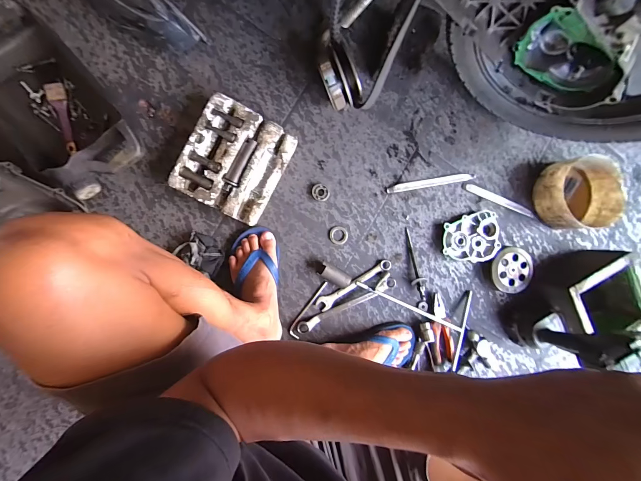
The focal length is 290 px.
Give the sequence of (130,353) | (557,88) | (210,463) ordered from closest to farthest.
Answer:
(210,463) < (130,353) < (557,88)

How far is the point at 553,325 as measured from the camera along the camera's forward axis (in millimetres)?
664

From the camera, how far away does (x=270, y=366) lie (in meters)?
0.24

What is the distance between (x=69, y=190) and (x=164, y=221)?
163mm

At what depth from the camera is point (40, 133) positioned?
0.58 m

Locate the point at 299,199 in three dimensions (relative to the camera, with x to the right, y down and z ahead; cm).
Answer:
(-4.9, -9.4, 66.8)

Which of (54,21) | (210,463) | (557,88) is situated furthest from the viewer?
(54,21)

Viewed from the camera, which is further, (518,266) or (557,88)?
(518,266)

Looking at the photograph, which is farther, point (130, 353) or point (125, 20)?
point (125, 20)

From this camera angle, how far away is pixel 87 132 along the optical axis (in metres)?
0.59

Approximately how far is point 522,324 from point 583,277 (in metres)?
0.17

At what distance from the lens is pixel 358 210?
0.69 metres

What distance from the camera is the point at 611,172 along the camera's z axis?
27.34 inches

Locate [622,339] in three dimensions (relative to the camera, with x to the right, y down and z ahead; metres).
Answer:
(0.550, 0.180, 0.530)

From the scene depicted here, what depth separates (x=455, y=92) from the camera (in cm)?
71.2

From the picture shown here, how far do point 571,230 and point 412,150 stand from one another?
0.48m

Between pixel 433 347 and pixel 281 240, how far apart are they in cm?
44.4

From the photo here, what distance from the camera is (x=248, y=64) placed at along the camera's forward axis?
25.16 inches

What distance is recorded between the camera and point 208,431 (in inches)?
8.36

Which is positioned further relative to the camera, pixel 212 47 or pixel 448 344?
pixel 448 344

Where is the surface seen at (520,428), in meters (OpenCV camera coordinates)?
(0.105, 0.099, 0.153)

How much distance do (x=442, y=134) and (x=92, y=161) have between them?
2.450 ft

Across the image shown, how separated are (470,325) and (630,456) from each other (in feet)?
2.15
